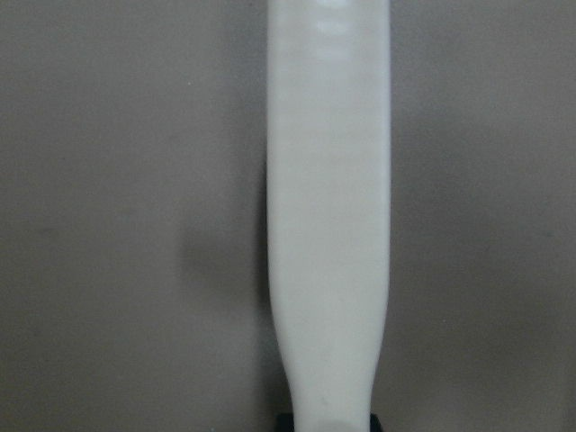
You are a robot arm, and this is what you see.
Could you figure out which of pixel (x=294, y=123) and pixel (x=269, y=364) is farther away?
Pixel (x=269, y=364)
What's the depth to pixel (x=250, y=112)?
22.9 cm
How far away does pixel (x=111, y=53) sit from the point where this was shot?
23.3 cm
